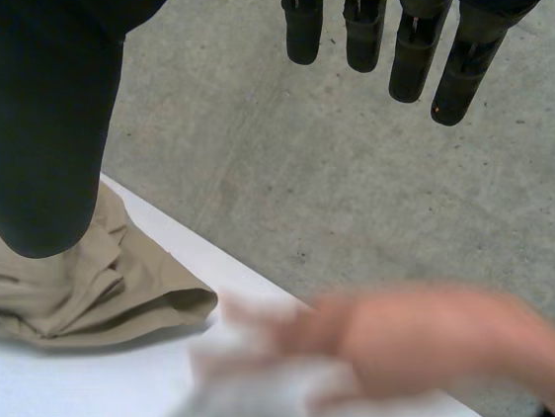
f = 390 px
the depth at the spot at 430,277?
Approximately 66 centimeters.
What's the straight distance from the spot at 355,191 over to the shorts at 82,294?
Approximately 45 centimeters.
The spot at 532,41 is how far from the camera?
Approximately 57 centimeters.
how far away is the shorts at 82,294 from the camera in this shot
Approximately 39 centimeters.
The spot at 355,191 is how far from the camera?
Approximately 68 centimeters.
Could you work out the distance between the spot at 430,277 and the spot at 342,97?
Approximately 34 centimeters.
